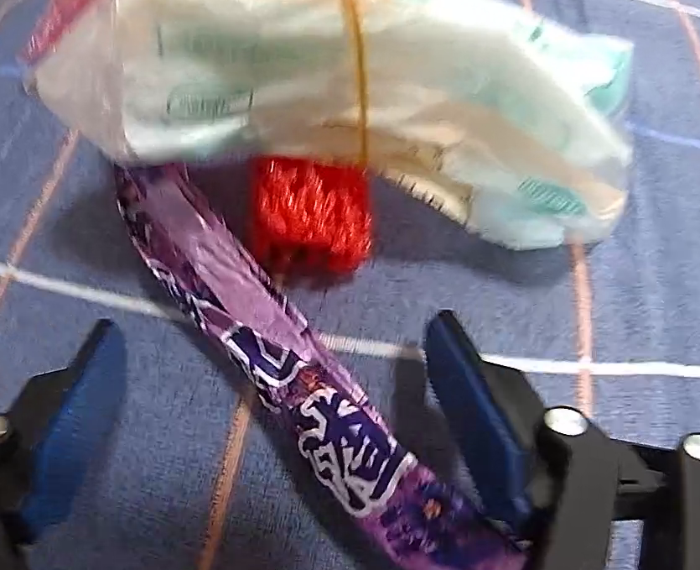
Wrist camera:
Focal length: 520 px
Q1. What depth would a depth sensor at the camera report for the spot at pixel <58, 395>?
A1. Roughly 8.3 centimeters

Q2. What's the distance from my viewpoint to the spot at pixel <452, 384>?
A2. Roughly 10.7 centimeters

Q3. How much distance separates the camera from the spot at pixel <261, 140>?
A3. Roughly 11.8 centimeters

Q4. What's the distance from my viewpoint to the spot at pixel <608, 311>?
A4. Roughly 13.8 centimeters

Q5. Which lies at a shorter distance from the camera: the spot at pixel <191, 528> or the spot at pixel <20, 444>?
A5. The spot at pixel <20, 444>

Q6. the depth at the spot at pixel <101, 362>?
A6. Roughly 9.9 centimeters

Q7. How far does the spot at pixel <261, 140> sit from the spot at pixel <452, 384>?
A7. Roughly 7.1 centimeters

